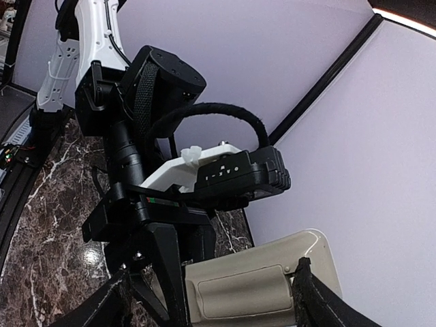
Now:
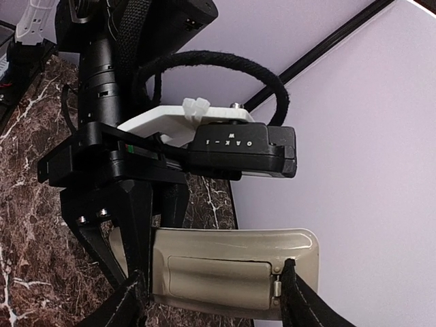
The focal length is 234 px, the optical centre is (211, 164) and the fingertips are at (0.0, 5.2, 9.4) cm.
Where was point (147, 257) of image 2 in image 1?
[181, 288]
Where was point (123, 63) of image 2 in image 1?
[142, 134]
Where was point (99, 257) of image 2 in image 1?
[142, 298]
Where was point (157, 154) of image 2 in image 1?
[178, 203]
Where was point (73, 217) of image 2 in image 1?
[116, 266]
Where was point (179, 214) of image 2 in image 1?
[207, 251]
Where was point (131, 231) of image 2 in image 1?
[161, 267]
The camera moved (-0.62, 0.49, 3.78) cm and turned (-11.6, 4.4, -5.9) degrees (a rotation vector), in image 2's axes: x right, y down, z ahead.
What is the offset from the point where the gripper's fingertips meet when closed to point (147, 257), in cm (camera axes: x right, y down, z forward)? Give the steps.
In image 1: (181, 288)
Lens distortion: too large to triangulate
Estimated depth ≈ 12.0 cm
Right of the camera ≈ -3.6 cm
Down from the camera ≈ 5.2 cm
From the fingertips = (right, down, depth) - fingertips = (-3.6, 5.2, 12.0) - (0.0, 5.2, 9.4) = (-3.6, 0.0, 2.6) cm
If I closed now, would that point be between the fingertips? no
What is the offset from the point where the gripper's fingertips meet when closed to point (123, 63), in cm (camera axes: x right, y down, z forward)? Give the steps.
In image 1: (142, 134)
Lens distortion: too large to triangulate
Estimated depth ≈ 13.3 cm
Right of the camera ≈ -5.6 cm
Down from the camera ≈ -6.4 cm
From the fingertips = (right, down, depth) - fingertips = (-5.6, -6.4, 13.3) - (0.0, 5.2, 9.4) = (-5.6, -11.6, 3.9) cm
If I closed now, would that point be between the fingertips? no
